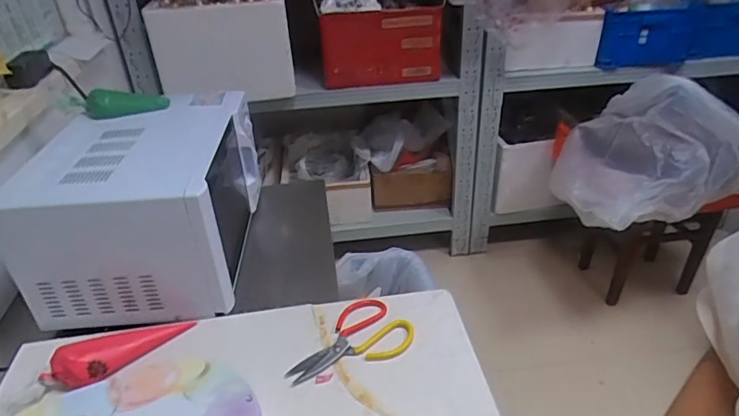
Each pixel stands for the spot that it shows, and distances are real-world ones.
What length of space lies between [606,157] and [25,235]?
5.322 ft

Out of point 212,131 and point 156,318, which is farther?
point 212,131

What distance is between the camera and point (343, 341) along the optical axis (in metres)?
0.822

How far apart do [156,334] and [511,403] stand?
4.167 feet

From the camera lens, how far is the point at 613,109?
1712 mm

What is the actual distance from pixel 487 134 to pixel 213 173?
3.862ft

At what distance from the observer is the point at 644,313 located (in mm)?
1986

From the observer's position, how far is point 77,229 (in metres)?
0.770

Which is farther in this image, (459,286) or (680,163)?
(459,286)

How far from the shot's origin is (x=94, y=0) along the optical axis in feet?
4.703

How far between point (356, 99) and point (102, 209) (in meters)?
1.127

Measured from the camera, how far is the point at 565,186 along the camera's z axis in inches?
69.17

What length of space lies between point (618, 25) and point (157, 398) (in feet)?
5.935

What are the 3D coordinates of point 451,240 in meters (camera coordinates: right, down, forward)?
(0.367, 0.143, 2.294)

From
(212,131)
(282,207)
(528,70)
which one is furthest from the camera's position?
(528,70)

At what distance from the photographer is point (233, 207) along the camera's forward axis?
1.307 m

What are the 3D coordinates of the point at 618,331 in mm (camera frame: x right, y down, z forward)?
(921, 456, 1906)

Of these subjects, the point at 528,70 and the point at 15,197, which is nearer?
the point at 15,197

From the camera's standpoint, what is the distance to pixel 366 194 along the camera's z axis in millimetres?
2122

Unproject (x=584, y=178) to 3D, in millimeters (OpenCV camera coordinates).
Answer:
(726, -98, 1740)

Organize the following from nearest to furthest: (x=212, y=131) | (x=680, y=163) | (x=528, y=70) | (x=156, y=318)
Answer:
(x=156, y=318)
(x=212, y=131)
(x=680, y=163)
(x=528, y=70)

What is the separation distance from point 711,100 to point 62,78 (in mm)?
1685

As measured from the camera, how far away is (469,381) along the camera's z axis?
2.485 ft
